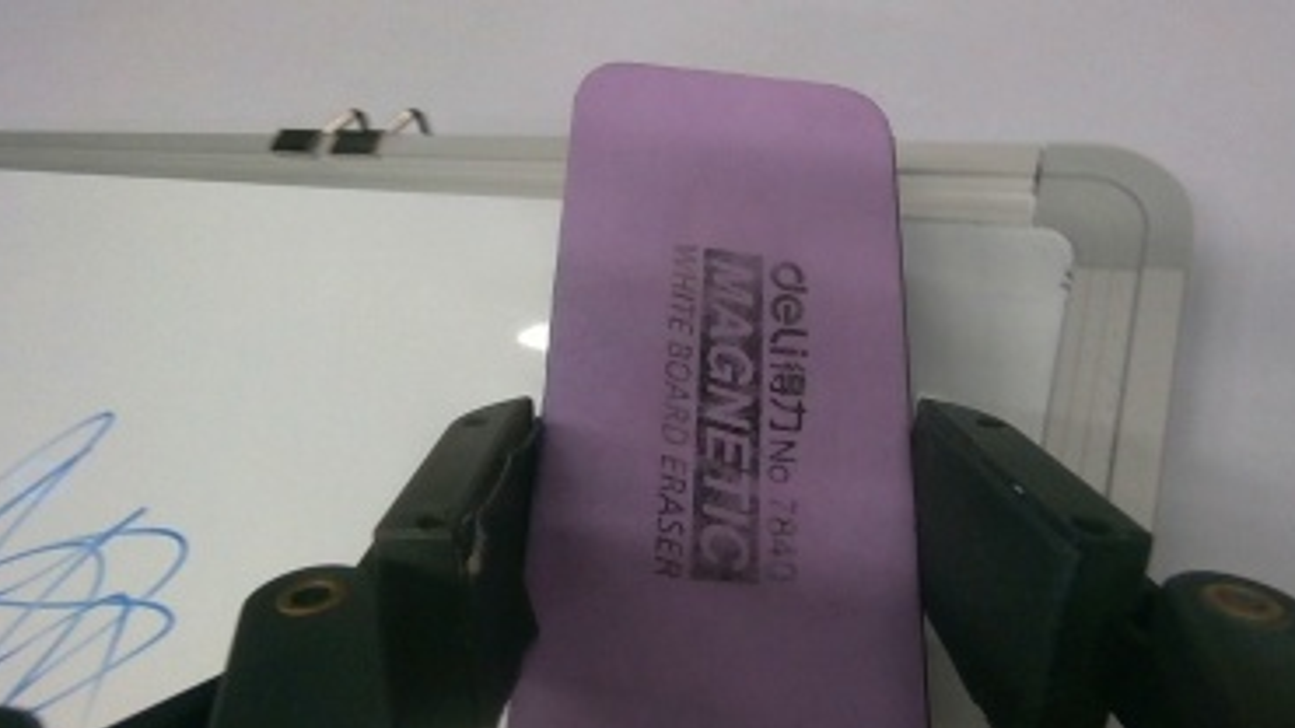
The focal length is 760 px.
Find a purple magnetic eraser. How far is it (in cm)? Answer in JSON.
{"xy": [715, 712], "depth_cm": 8.5}
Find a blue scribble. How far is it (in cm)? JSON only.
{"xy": [78, 586], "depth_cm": 19.8}
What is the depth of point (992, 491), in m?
0.08
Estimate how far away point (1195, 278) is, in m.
0.14
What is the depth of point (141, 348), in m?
0.22
